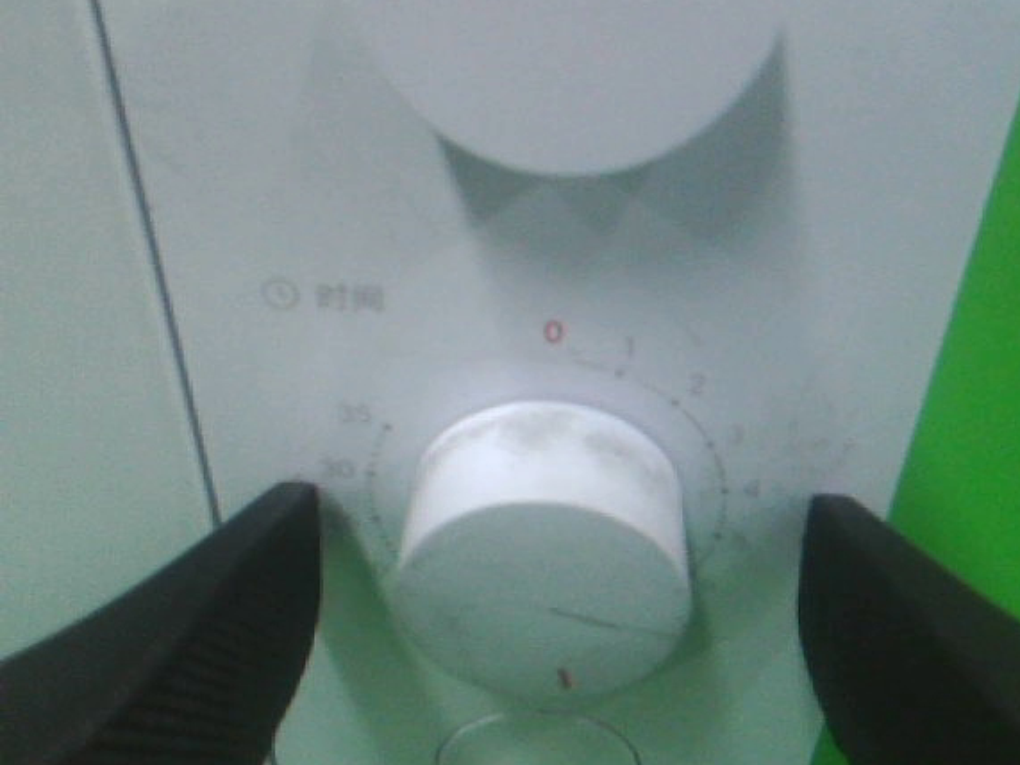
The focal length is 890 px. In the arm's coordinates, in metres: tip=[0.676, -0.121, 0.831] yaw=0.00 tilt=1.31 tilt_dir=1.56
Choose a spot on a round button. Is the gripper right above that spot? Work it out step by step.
Round button: pixel (538, 753)
Where the gripper would land: (574, 549)
Gap right in the image ≈ -0.003 m
Gap up in the image ≈ 0.001 m
Image right, in the arm's axes = (cos(yaw), sin(yaw)) = (cos(0.00), sin(0.00)) = (1.000, 0.000)
Image up, in the arm's axes = (-sin(yaw), cos(yaw)) = (0.000, 1.000)
Move = gap right × image right + gap up × image up = -0.003 × (1.000, 0.000) + 0.001 × (0.000, 1.000) = (-0.003, 0.001) m
New position = tip + move = (0.676, -0.121) + (-0.003, 0.001) = (0.673, -0.120) m
Distance to move = √((-0.003)² + 0.001²) = 0.003 m
Lined up (within 0.02 m)? 0.003 < 0.02, so yes
